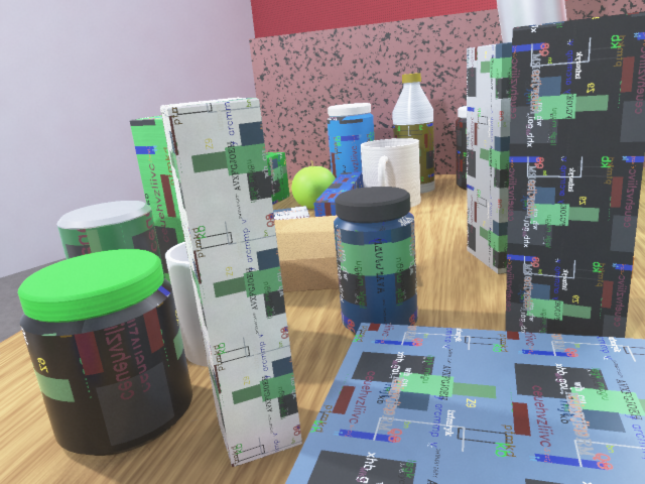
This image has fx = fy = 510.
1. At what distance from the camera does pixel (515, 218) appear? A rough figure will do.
approximately 0.36 m
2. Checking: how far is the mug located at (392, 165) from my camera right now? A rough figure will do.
approximately 0.74 m
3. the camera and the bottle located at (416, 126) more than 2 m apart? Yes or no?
no
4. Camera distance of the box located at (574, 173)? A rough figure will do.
approximately 0.33 m
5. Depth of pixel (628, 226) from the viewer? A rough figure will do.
approximately 0.33 m
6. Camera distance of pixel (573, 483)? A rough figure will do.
approximately 0.22 m
